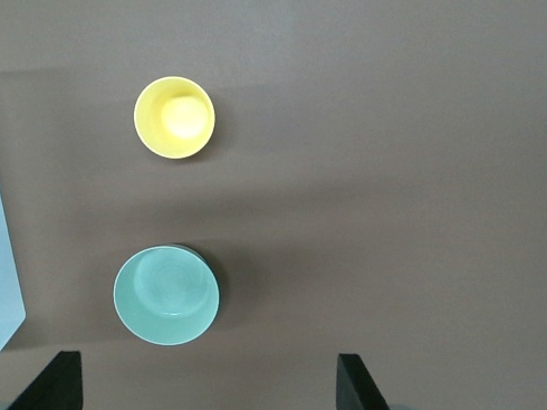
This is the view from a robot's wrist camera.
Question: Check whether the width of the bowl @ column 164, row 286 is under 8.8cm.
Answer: No

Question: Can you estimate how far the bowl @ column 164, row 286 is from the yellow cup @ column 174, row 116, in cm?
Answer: 20.2cm

